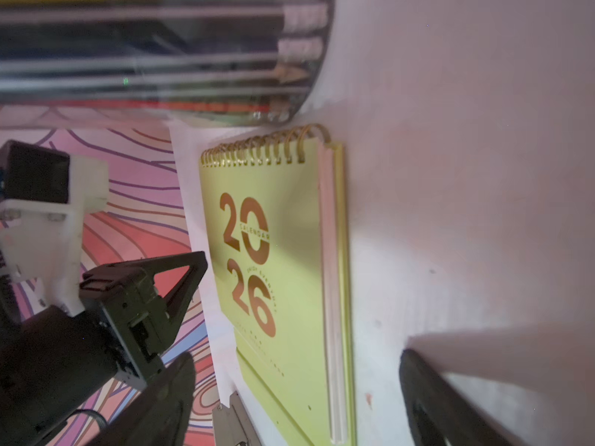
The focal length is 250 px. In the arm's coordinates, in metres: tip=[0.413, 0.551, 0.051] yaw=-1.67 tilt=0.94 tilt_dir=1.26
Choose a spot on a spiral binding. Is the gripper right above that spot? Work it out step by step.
Spiral binding: pixel (241, 152)
Spot straight below the gripper: (359, 329)
Offset right in the image ≈ -0.079 m
Offset up in the image ≈ 0.070 m
Image right, in the arm's axes = (cos(yaw), sin(yaw)) = (cos(-1.67), sin(-1.67)) = (-0.099, -0.995)
Image up, in the arm's axes = (-sin(yaw), cos(yaw)) = (0.995, -0.099)
Move = offset right × image right + offset up × image up = -0.079 × (-0.099, -0.995) + 0.070 × (0.995, -0.099) = (0.077, 0.072) m
New position = tip + move = (0.413, 0.551) + (0.077, 0.072) = (0.490, 0.623) m
Length of the move = √(0.077² + 0.072²) = 0.105 m
Lined up (within 0.02 m)? 0.105 ≥ 0.02, so no
